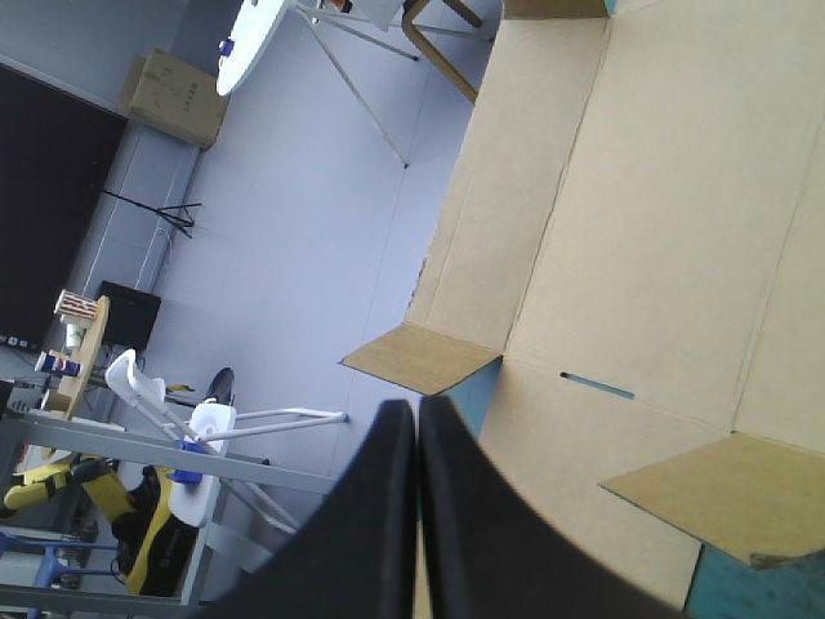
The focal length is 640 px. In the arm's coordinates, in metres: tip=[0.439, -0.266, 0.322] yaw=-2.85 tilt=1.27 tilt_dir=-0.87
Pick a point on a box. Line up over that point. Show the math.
Box: at (645, 194)
Where the gripper would land: right of the picture
Error right in the picture ≈ -0.041 m
Error up in the picture ≈ 0.259 m
Picture right, in the arm's axes = (cos(yaw), sin(yaw)) = (cos(-2.85), sin(-2.85)) = (-0.958, -0.287)
Picture up, in the arm's axes = (-sin(yaw), cos(yaw)) = (0.287, -0.958)
Move = error right × picture right + error up × picture up = -0.041 × (-0.958, -0.287) + 0.259 × (0.287, -0.958) = (0.114, -0.236) m
Goal = tip + move = (0.439, -0.266) + (0.114, -0.236) = (0.553, -0.502) m
Distance to move = √(0.114² + (-0.236)²) = 0.262 m
Lined up to begin with (within 0.02 m)? 0.262 ≥ 0.02, so no
